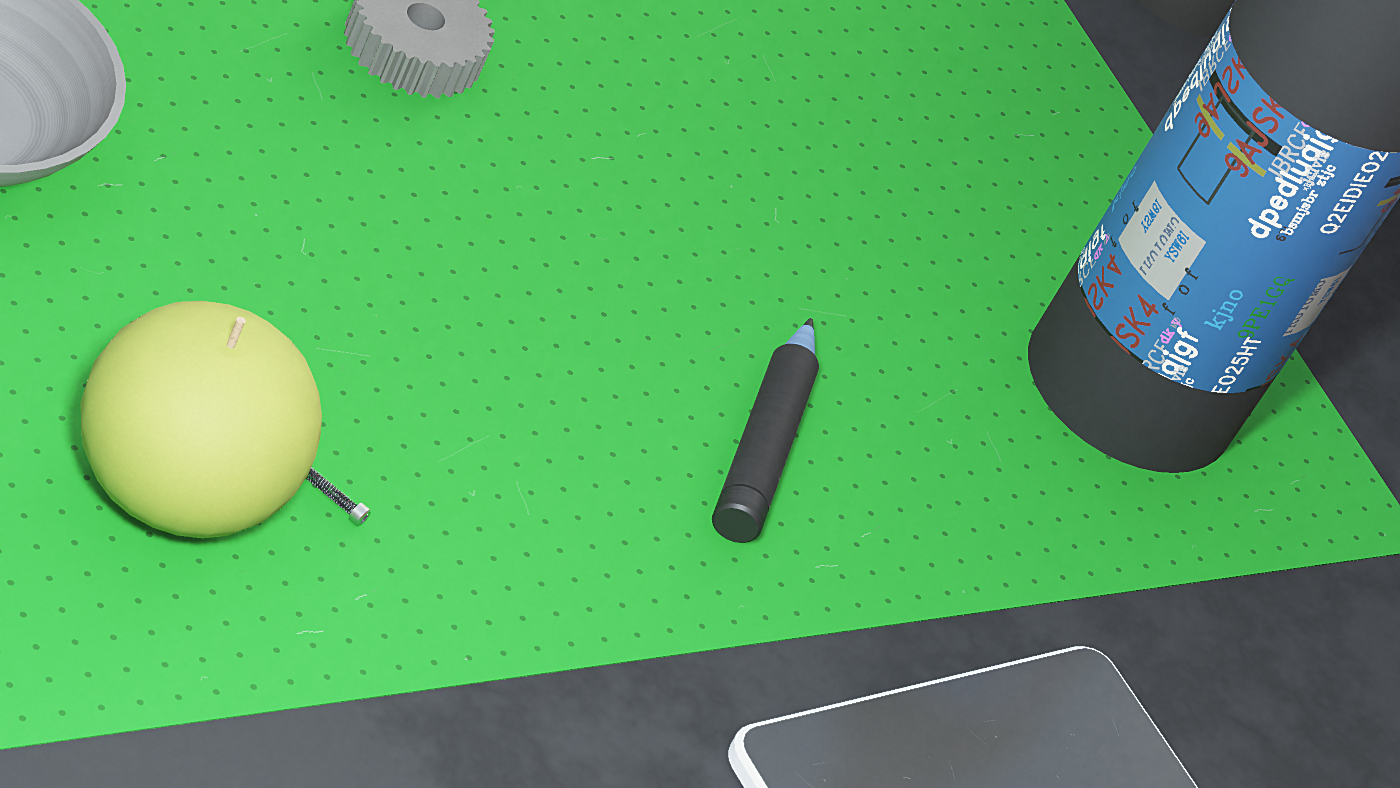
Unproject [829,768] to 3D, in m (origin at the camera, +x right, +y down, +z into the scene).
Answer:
(0.037, 0.108, 1.054)

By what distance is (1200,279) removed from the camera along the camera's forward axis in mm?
1152

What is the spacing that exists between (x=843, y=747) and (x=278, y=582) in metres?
0.170

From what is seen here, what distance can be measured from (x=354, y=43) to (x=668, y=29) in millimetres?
126

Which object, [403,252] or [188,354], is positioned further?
[403,252]

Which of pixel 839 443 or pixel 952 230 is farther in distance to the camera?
pixel 952 230

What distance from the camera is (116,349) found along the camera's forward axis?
1.009 metres

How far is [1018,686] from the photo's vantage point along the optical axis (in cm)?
110.5

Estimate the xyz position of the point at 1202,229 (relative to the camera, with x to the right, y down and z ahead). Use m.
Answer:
(0.157, -0.051, 1.143)

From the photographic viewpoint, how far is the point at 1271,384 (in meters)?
1.262

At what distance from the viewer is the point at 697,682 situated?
1.070 meters

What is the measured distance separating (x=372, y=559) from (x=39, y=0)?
216mm

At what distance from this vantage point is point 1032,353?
1.222 metres

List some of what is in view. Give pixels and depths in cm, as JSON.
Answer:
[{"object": "gear", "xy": [421, 43], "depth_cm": 119.9}, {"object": "marker", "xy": [767, 438], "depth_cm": 112.8}]

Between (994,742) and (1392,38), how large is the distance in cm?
23.9

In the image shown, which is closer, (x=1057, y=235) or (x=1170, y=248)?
(x=1170, y=248)

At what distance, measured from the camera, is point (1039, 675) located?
3.648 ft

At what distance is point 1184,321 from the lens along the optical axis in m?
1.164
